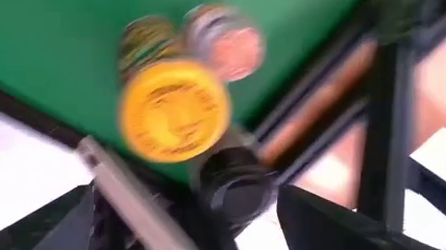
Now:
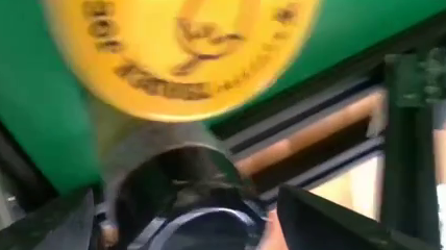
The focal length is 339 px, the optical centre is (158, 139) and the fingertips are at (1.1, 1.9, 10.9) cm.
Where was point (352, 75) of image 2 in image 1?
[347, 32]
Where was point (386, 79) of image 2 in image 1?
[375, 21]
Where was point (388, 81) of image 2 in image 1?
[377, 23]
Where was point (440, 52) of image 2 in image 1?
out of view
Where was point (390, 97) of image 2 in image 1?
[378, 38]
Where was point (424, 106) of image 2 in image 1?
[401, 41]
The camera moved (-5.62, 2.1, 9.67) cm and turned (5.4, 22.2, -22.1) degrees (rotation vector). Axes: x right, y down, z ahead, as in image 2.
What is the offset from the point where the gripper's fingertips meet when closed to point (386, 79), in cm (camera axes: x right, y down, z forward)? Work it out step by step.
In image 1: (375, 21)
Lens distortion: small
Corrected for the turn = (375, 21) rotated by (-5.4, -22.2, 22.1) degrees = (238, 122)
Parallax in x = 238 - 386 = -148 px
Pixels from centre = 238 - 158 = 80 px
Depth = (focal length * move right - pixels from centre * move ahead) / parallax = (339 * (-5.62) - 80 * 9.67) / (-148) = (-1905.18 - 773.6) / (-148) = -2678.78 / (-148) = 18.1 cm
Right of the camera ~ 12.3 cm
Down from the camera ~ -3.3 cm
Offset = (right, down, depth) - fingertips = (12.3, -3.3, 18.1) - (1.1, 1.9, 10.9) = (11.2, -5.2, 7.2) cm
Between the fingers? no
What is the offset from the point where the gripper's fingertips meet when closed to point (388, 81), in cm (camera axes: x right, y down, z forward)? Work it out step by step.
In image 1: (377, 23)
Lens distortion: small
Corrected for the turn = (377, 23) rotated by (-5.4, -22.2, 22.1) degrees = (238, 125)
Parallax in x = 238 - 388 = -150 px
Pixels from centre = 238 - 158 = 80 px
Depth = (focal length * move right - pixels from centre * move ahead) / parallax = (339 * (-5.62) - 80 * 9.67) / (-150) = (-1905.18 - 773.6) / (-150) = -2678.78 / (-150) = 17.9 cm
Right of the camera ~ 12.3 cm
Down from the camera ~ -3.1 cm
Offset = (right, down, depth) - fingertips = (12.3, -3.1, 17.9) - (1.1, 1.9, 10.9) = (11.2, -5.0, 7.0) cm
Between the fingers? no
